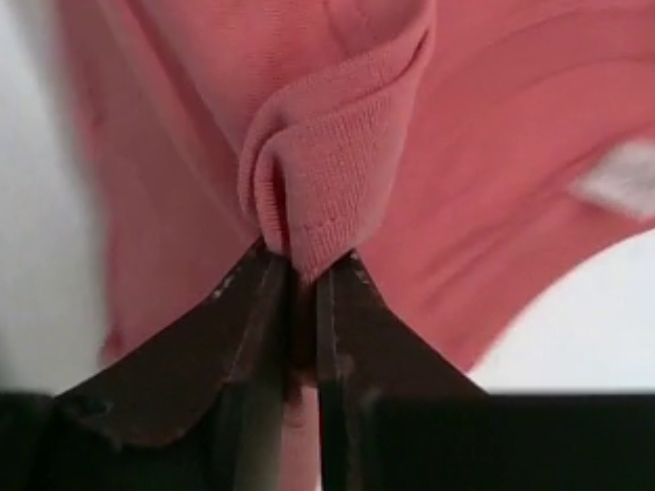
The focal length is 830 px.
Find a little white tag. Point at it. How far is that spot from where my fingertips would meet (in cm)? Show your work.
Where the fingertips would meet: pixel (305, 263), depth ~ 14.9 cm
Little white tag: pixel (637, 179), depth ~ 29.5 cm
Forward = object depth - fingertip depth = 29.5 - 14.9 = 14.6 cm
Right of the fingertips ~ 11.3 cm
Down from the fingertips ~ -1.4 cm
Distance = sqrt(forward**2 + right**2 + down**2) = sqrt(14.6**2 + 11.3**2 + (-1.4)**2) = 18.5 cm
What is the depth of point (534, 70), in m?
0.300
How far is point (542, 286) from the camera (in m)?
0.293
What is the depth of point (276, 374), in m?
0.113
